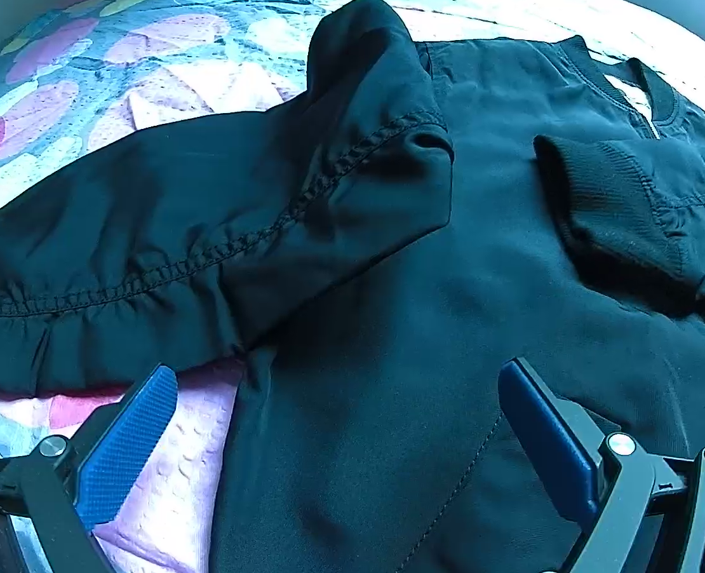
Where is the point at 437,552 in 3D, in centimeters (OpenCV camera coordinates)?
(2.7, 8.4, 10.0)

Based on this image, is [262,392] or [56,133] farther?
[56,133]

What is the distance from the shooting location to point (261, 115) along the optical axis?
227 millimetres

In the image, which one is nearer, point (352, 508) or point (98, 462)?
point (98, 462)

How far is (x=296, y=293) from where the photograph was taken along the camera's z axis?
5.00 inches

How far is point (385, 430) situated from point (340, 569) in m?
0.049

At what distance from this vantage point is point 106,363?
0.423ft

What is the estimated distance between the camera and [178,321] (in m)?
0.139

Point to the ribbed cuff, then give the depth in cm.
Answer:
(612,211), 16.8 cm

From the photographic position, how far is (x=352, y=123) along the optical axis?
14.5cm

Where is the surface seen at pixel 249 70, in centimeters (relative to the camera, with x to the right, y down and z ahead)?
(-7.8, -16.4, 26.1)

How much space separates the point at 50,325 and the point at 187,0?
444 mm

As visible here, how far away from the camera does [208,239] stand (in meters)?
0.155

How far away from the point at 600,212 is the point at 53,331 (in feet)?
0.864

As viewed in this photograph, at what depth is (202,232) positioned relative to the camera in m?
0.159

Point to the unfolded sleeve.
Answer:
(161, 249)

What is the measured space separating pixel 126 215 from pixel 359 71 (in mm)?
134

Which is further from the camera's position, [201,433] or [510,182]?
[510,182]

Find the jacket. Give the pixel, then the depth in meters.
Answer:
(466,382), 0.132 meters

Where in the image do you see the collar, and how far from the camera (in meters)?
(655, 94), 0.259 meters

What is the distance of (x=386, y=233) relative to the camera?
0.121m
